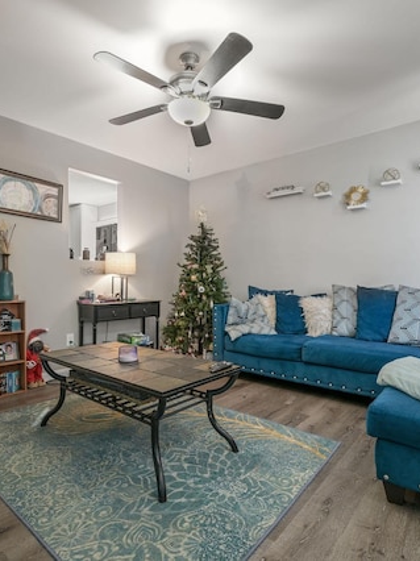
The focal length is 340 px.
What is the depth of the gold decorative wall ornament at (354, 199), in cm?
374.6
